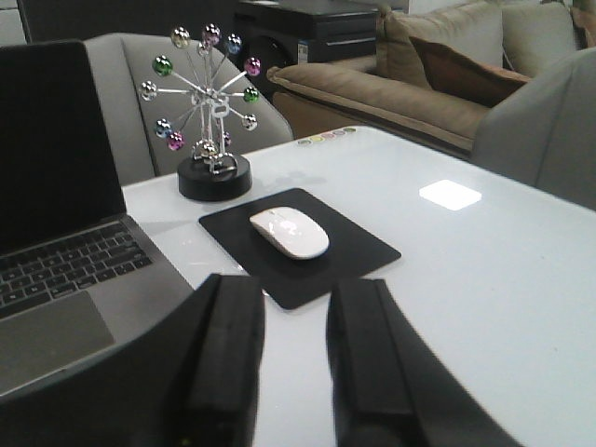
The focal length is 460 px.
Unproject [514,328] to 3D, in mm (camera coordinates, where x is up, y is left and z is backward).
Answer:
(-116, -200, -426)

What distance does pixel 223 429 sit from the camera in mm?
73

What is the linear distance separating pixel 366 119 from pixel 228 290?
1.335 meters

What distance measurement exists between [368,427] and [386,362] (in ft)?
0.046

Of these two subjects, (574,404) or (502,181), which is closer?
(574,404)

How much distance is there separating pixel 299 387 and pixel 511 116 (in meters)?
0.745

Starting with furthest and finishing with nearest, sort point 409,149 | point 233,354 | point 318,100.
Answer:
point 318,100 → point 409,149 → point 233,354

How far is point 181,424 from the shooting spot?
71 mm

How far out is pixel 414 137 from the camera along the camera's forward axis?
128.8 cm

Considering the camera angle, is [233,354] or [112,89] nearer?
[233,354]

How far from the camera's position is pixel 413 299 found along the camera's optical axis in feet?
1.504

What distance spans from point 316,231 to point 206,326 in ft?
1.418

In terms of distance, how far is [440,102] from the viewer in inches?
49.90

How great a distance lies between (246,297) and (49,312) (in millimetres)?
388

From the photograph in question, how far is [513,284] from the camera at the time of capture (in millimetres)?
482

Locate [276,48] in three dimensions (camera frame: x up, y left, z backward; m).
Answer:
(0.672, 0.099, -2.000)

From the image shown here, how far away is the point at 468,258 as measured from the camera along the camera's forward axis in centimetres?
52.1

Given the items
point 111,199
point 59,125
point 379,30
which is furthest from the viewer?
point 379,30

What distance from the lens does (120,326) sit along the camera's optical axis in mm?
406

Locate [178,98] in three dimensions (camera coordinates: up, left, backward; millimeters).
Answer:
(194, 224, -852)

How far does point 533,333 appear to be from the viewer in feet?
1.380

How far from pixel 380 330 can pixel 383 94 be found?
1335 mm

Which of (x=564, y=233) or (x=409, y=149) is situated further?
(x=409, y=149)
